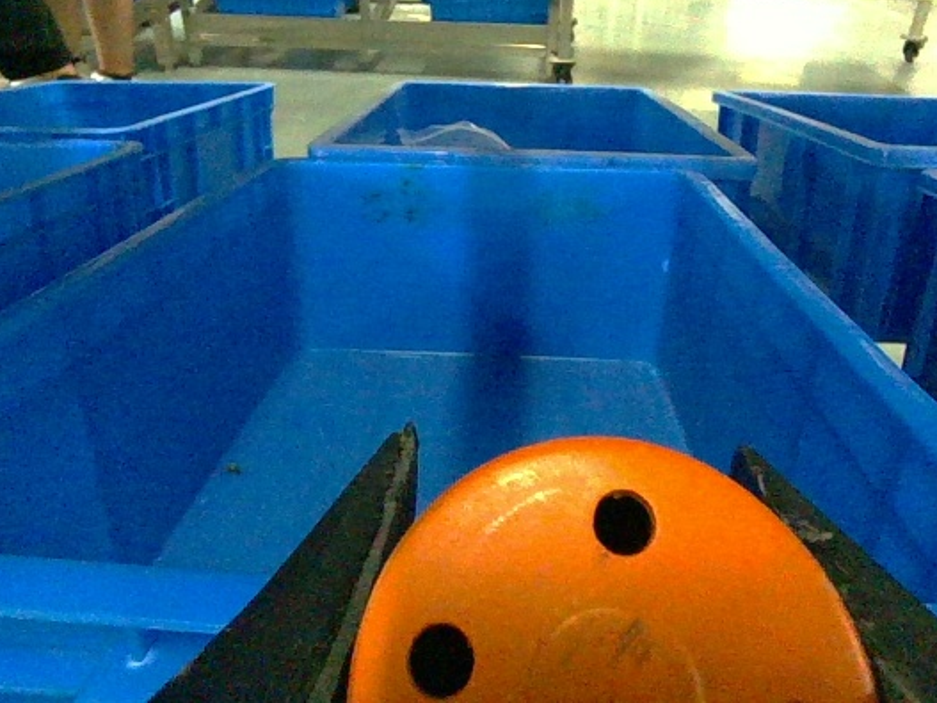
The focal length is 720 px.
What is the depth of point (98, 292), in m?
0.31
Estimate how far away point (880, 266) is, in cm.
58.1
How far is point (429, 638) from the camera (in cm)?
6.2
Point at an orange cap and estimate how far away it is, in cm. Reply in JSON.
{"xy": [605, 588], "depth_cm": 6.1}
